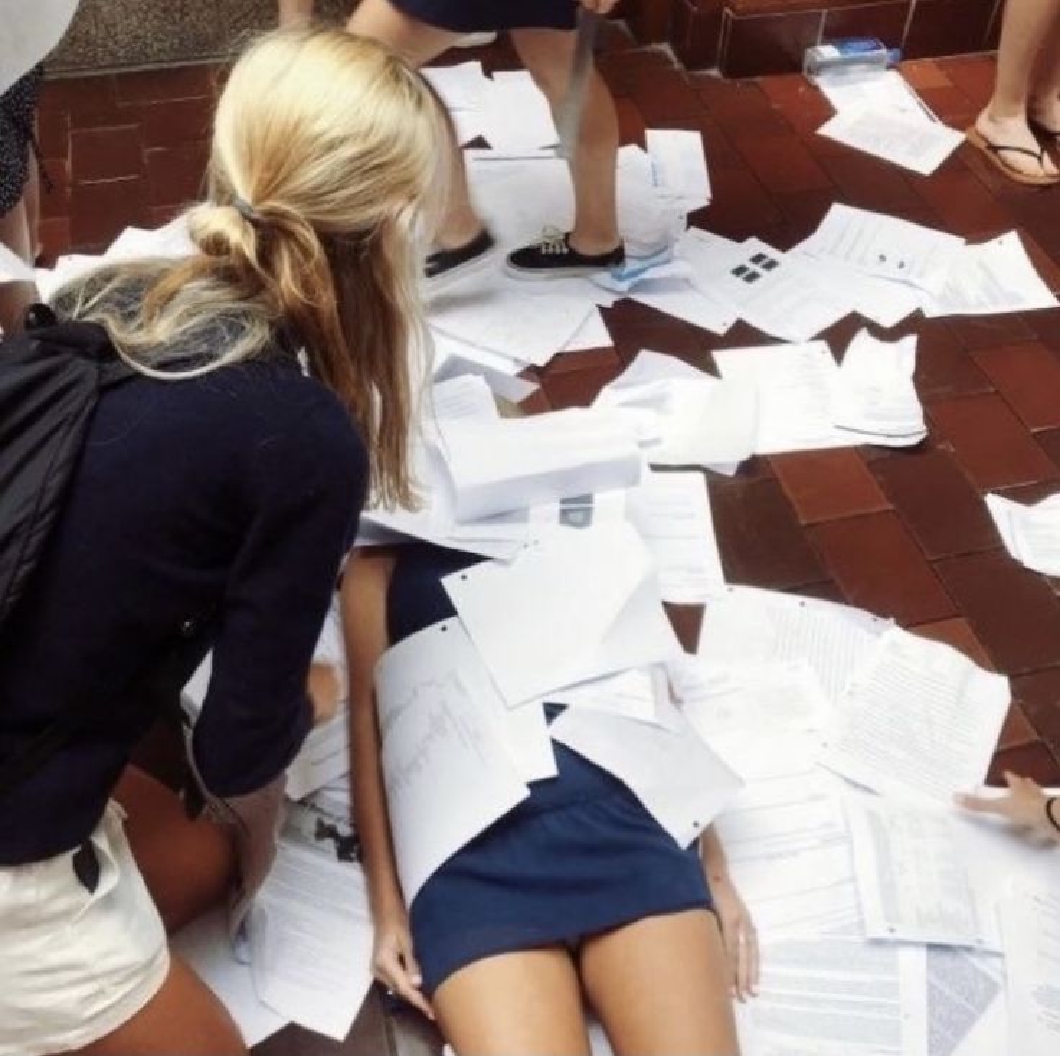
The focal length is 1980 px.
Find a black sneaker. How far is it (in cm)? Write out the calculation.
Pixel: (559, 258)
Endpoints: (507, 260), (624, 257)
Span in the image = sqrt((624 - 507)^2 + (260 - 257)^2) = 117 px
Physical span: about 20.6 cm
Distance from the camera = focal length * physical span / span in the image = 1980 * 20.6 / 117 = 348.6 cm
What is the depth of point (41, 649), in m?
2.136
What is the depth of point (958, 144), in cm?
388.7
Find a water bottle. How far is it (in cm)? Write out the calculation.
Pixel: (849, 56)
Endpoints: (802, 62), (900, 52)
Span in the image = sqrt((900 - 802)^2 + (62 - 52)^2) = 99 px
Physical span: about 20.1 cm
Distance from the camera = focal length * physical span / span in the image = 1980 * 20.1 / 99 = 402.0 cm
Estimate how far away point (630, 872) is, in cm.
243.2
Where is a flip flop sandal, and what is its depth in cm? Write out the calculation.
Pixel: (1007, 167)
Endpoints: (965, 134), (1059, 182)
Span in the image = sqrt((1059 - 965)^2 + (182 - 134)^2) = 106 px
Physical span: about 20.4 cm
Distance from the camera = focal length * physical span / span in the image = 1980 * 20.4 / 106 = 381.1 cm
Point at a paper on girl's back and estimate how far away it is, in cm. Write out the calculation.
Pixel: (439, 749)
Endpoints: (414, 896), (439, 623)
Span in the image = sqrt((439 - 414)^2 + (896 - 623)^2) = 274 px
Physical span: about 35.2 cm
Distance from the camera = focal length * physical span / span in the image = 1980 * 35.2 / 274 = 254.4 cm
